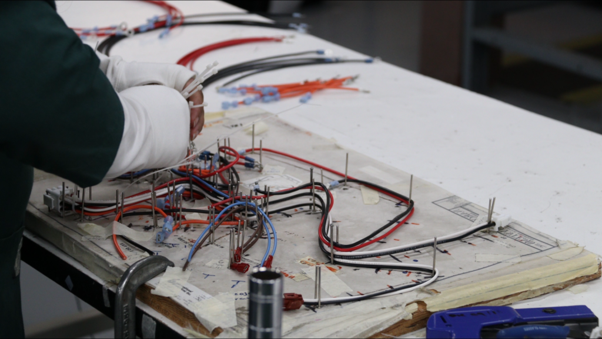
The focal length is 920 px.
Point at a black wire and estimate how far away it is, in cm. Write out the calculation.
Pixel: (116, 39)
Edge pixels: (99, 45), (294, 26)
Span in pixels = sqrt((294 - 99)^2 + (45 - 26)^2) = 196 px
Physical span ≈ 43.3 cm
Distance = focal length * physical span / span in pixels = 920 * 43.3 / 196 = 203.2 cm
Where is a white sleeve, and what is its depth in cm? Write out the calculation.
Pixel: (143, 73)
Edge pixels: (100, 68), (194, 75)
Span in pixels = sqrt((194 - 100)^2 + (75 - 68)^2) = 94 px
Physical span ≈ 13.6 cm
Distance = focal length * physical span / span in pixels = 920 * 13.6 / 94 = 133.1 cm
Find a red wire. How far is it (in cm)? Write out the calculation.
Pixel: (348, 177)
Edge pixels: (248, 148), (388, 234)
Span in pixels = sqrt((388 - 248)^2 + (234 - 148)^2) = 164 px
Physical span ≈ 25.5 cm
Distance = focal length * physical span / span in pixels = 920 * 25.5 / 164 = 143.0 cm
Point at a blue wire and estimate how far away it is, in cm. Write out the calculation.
Pixel: (221, 214)
Edge pixels: (200, 233), (274, 232)
Span in pixels = sqrt((274 - 200)^2 + (233 - 232)^2) = 74 px
Physical span ≈ 9.6 cm
Distance = focal length * physical span / span in pixels = 920 * 9.6 / 74 = 119.4 cm
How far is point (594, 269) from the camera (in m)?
1.193
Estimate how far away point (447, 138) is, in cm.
160.0
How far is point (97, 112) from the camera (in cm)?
105.6
